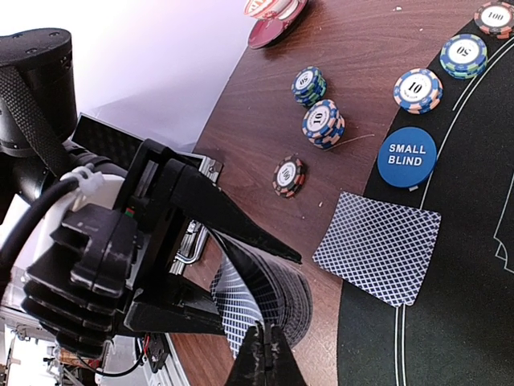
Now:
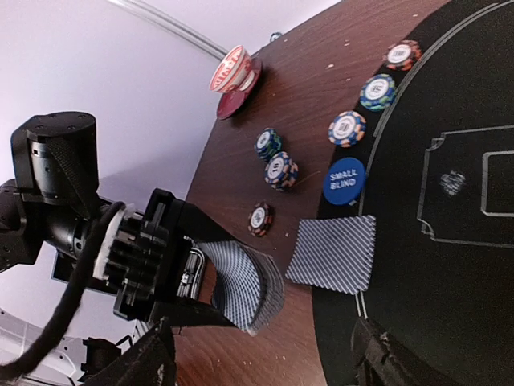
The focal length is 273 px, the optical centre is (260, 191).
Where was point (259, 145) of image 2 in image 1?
[298, 86]
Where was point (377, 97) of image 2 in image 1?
[463, 62]
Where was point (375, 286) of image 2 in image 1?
[423, 303]
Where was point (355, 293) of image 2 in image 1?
[396, 304]
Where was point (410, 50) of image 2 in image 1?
[510, 16]
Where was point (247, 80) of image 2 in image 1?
[289, 9]
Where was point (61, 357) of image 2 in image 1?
hidden
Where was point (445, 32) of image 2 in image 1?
out of view
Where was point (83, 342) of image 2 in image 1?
hidden
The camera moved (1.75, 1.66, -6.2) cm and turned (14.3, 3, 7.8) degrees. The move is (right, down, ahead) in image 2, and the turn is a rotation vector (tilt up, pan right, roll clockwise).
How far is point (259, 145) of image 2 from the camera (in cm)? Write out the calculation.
Match in image 1: (298, 86)
Lens distortion: too large to triangulate
Depth ≈ 37.9 cm
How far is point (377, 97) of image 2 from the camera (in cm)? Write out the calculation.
Match in image 1: (463, 62)
Lens distortion: too large to triangulate
Depth ≈ 24.0 cm
